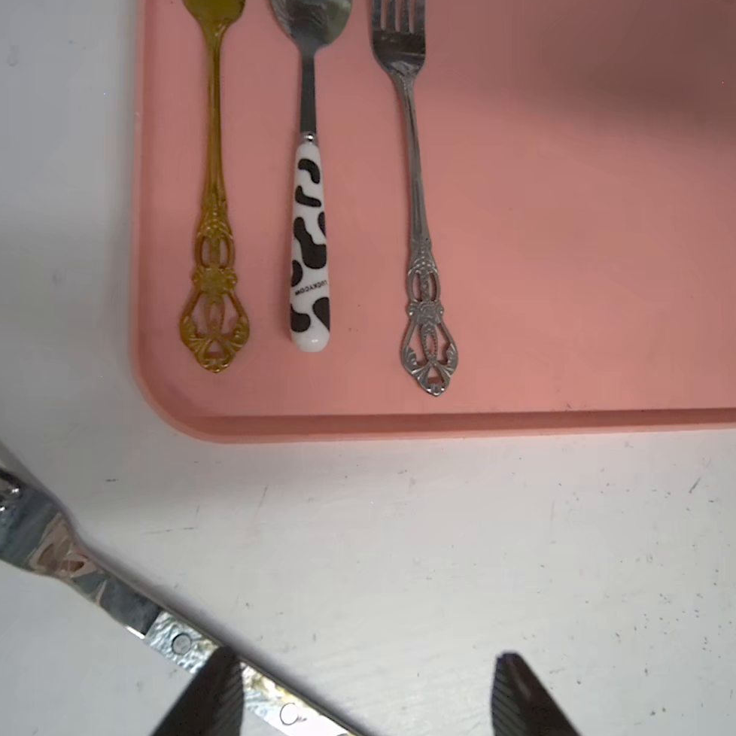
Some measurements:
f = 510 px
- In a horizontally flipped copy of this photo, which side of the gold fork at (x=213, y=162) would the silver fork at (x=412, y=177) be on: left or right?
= left
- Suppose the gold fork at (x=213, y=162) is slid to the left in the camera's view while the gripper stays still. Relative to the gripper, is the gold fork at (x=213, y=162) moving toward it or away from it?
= away from it
